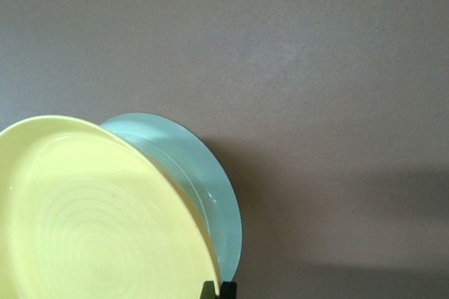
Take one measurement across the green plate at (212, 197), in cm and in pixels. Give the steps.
Real size ≈ 13.6 cm
Edges: (136, 113), (241, 247)
Size in pixels = √((241 − 136)² + (247 − 113)²) = 170 px
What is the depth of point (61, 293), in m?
0.217
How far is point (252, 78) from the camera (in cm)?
20.6
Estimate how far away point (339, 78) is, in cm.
18.6
